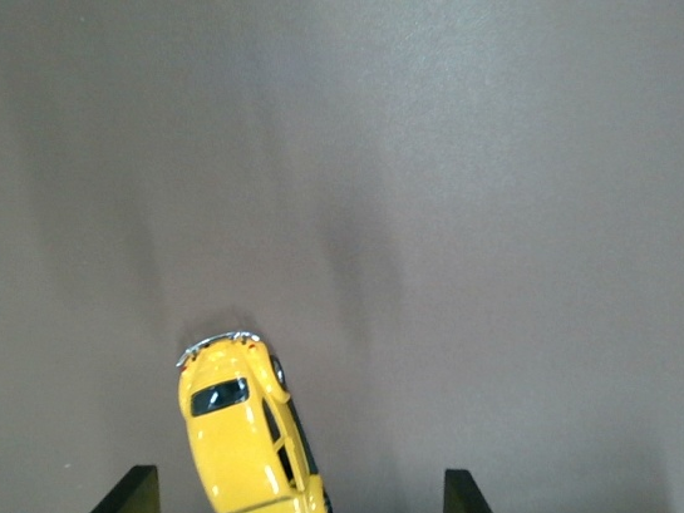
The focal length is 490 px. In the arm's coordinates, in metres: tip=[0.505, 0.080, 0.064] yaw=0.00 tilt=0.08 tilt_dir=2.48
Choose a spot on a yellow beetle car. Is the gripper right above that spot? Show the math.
Yellow beetle car: pixel (255, 464)
Going straight down, the gripper lands at: (323, 416)
Error right in the image ≈ -0.025 m
Error up in the image ≈ -0.010 m
Image right, in the arm's axes = (cos(yaw), sin(yaw)) = (cos(0.00), sin(0.00)) = (1.000, 0.000)
Image up, in the arm's axes = (-sin(yaw), cos(yaw)) = (0.000, 1.000)
Move = error right × image right + error up × image up = -0.025 × (1.000, 0.000) + (-0.010) × (0.000, 1.000) = (-0.025, -0.010) m
Goal = tip + move = (0.505, 0.080) + (-0.025, -0.010) = (0.480, 0.070) m
Length of the move = √((-0.025)² + (-0.010)²) = 0.027 m
Lined up (within 0.02 m)? 0.027 ≥ 0.02, so no
